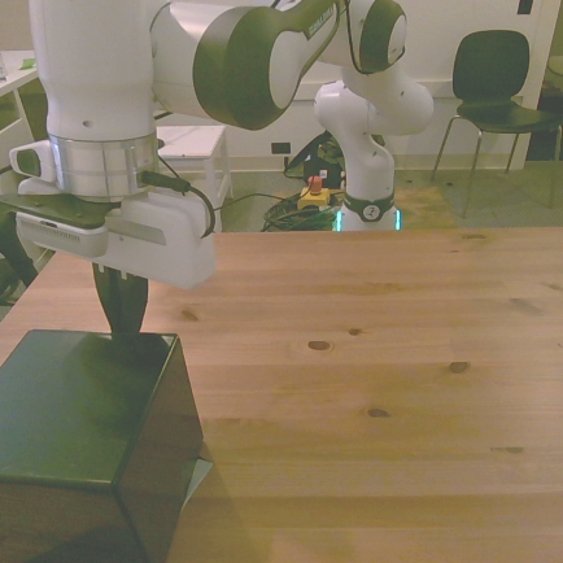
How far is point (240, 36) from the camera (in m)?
0.390
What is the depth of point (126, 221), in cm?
43.7
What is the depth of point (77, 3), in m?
0.348
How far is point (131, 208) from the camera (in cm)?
42.4
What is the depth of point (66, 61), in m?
0.363
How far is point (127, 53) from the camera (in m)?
0.375
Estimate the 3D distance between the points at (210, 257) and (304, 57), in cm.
20.2
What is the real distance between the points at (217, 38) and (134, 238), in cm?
17.6
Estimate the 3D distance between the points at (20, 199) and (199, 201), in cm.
18.6
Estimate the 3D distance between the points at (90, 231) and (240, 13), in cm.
22.5
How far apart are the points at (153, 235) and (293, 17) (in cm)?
22.3
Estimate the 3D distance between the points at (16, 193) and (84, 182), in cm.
11.2
